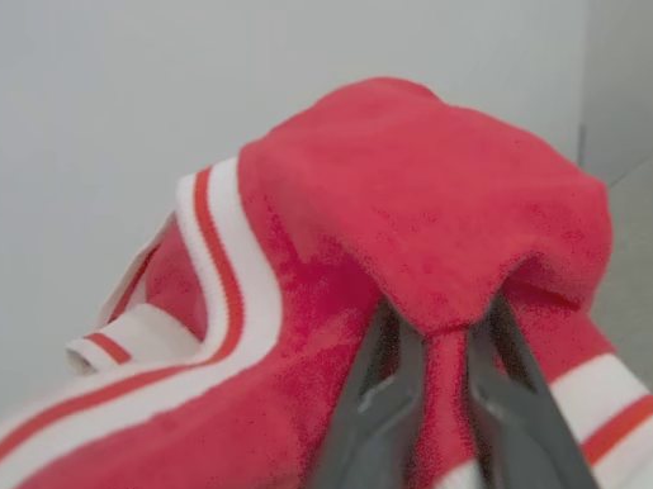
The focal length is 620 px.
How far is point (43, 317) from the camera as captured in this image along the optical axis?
402mm

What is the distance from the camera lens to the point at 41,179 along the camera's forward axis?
36.7 cm

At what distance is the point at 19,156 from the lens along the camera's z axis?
355 mm

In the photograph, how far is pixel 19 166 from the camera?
1.173 feet

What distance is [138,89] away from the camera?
37.2cm

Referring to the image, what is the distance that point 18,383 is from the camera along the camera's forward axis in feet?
1.35

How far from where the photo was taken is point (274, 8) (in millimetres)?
393

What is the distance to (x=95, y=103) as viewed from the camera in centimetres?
36.3
